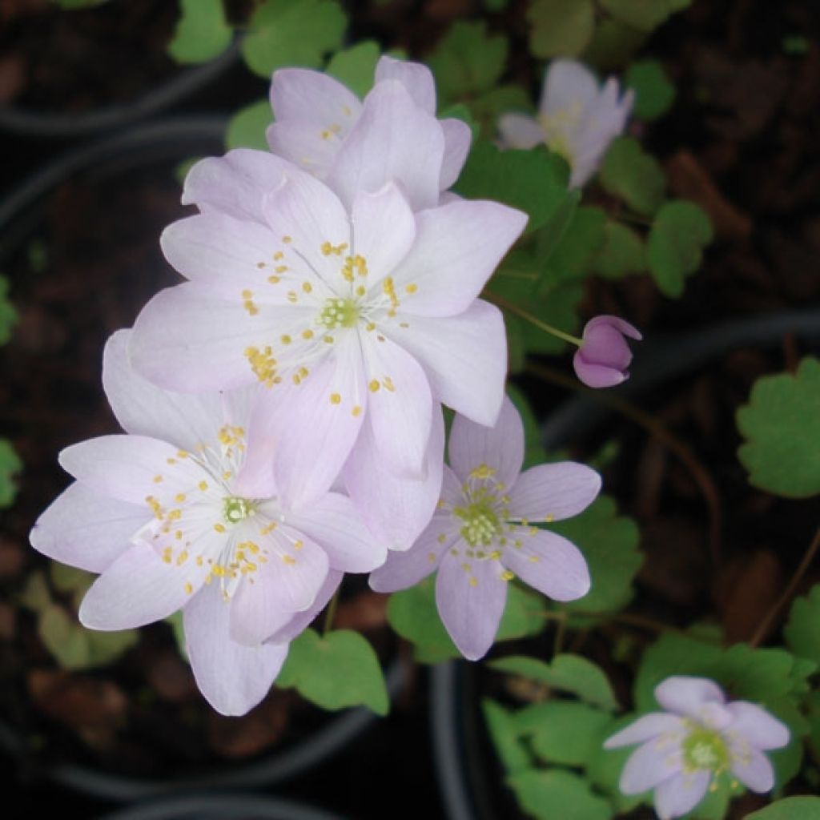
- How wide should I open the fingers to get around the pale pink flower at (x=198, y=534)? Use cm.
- Around 2.8 centimetres across.
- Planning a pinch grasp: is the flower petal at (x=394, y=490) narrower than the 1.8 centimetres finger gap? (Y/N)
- Y.
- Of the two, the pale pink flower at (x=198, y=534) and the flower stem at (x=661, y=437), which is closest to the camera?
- Closer: the pale pink flower
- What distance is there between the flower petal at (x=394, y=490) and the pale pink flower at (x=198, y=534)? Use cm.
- I get 2.1 centimetres.
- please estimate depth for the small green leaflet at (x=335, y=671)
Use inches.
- The depth is 5.5 inches.
